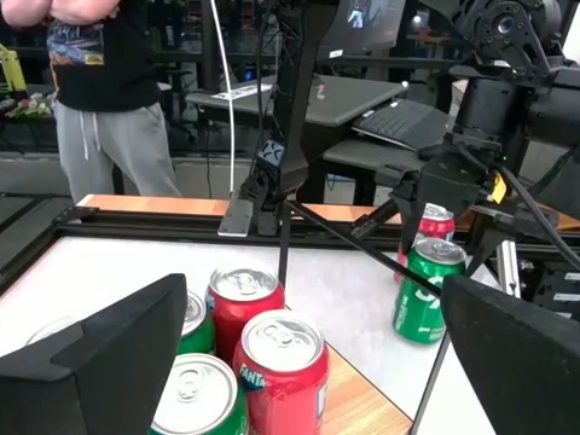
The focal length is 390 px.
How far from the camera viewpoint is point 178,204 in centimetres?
77.7

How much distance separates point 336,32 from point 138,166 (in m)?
0.919

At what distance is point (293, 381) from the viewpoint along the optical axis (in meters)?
0.234

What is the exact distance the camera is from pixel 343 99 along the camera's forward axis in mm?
1087

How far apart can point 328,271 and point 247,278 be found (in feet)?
1.031

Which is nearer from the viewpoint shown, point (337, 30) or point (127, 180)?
point (337, 30)

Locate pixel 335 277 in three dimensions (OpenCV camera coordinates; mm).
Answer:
(68, 91, 597)

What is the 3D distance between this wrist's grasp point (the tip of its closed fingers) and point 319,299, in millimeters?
450

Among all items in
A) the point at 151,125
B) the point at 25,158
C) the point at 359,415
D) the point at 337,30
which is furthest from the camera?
the point at 25,158

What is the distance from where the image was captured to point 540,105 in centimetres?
35.0

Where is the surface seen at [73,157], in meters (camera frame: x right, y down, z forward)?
(-0.804, -0.221, 1.412)

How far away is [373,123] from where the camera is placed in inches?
40.68

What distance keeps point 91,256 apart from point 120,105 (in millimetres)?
873

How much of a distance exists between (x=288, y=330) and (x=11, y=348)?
1.249 feet

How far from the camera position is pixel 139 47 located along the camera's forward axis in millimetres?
1271

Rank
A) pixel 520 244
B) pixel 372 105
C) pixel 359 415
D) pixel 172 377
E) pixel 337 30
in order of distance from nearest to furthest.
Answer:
pixel 172 377 < pixel 359 415 < pixel 520 244 < pixel 337 30 < pixel 372 105

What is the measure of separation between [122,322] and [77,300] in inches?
20.66

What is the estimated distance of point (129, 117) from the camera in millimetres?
1346

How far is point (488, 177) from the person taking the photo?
0.364 m

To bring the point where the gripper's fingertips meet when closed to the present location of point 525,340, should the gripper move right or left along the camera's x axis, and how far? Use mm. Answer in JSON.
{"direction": "right", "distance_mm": 39}

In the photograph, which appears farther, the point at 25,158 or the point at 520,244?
the point at 25,158

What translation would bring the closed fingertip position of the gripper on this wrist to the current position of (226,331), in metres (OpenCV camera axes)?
(-0.054, 0.066, 0.181)

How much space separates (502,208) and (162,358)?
1.232ft

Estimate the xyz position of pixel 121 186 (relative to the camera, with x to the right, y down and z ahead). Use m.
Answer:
(-0.705, -0.128, 1.604)

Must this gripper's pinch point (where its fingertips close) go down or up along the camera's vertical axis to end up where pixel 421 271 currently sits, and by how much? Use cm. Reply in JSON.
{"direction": "down", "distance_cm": 4.1}

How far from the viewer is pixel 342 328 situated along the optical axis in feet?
1.635

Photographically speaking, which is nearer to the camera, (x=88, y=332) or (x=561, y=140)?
(x=88, y=332)
